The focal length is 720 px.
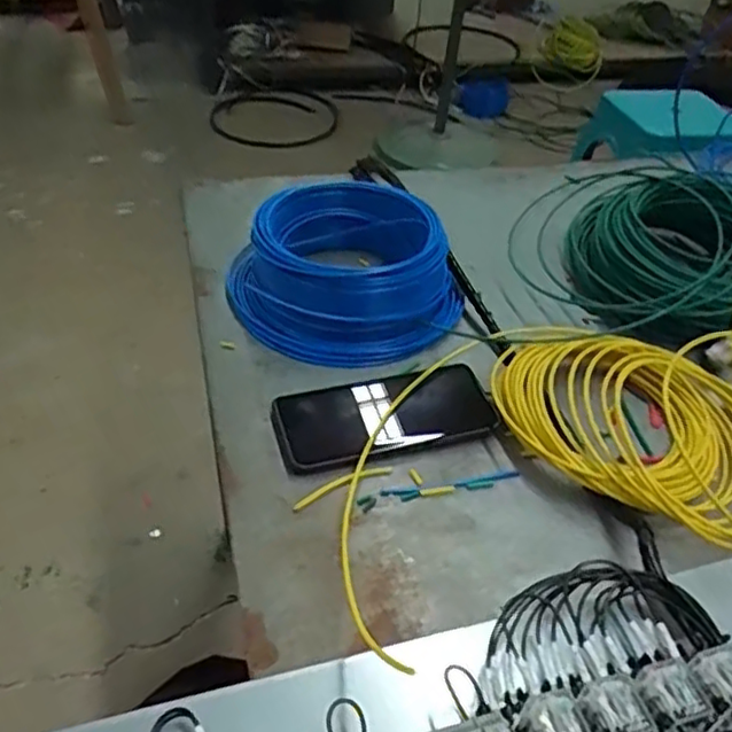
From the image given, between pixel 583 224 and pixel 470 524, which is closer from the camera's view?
pixel 470 524

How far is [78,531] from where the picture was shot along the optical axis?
115.5 centimetres

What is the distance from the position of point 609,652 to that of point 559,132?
8.654 feet

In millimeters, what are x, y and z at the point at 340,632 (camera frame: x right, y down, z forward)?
(-15, 156, 423)

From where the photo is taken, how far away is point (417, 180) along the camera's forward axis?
86.8 cm

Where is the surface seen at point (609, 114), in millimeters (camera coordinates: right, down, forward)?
(587, -607, 1744)

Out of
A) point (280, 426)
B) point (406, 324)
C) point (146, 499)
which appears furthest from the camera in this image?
point (146, 499)

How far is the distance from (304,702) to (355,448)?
0.181 m

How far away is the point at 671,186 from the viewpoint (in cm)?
72.3

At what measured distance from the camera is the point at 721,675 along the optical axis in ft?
1.115

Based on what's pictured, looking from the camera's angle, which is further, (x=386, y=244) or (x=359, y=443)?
(x=386, y=244)

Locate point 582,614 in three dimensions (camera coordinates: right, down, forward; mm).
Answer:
(122, 140, 409)

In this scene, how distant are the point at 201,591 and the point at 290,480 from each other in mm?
666

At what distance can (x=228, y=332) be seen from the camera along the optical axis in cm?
62.6

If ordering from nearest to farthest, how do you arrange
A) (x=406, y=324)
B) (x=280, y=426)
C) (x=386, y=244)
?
(x=280, y=426)
(x=406, y=324)
(x=386, y=244)

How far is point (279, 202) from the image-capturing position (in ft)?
2.175

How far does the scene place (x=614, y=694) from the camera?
333mm

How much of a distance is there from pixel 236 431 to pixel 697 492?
341mm

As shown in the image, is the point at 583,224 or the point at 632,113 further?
the point at 632,113

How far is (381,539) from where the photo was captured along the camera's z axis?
0.482 metres

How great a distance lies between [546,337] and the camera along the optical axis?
60.9 centimetres

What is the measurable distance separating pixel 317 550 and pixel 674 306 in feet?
1.207

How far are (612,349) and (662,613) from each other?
215mm
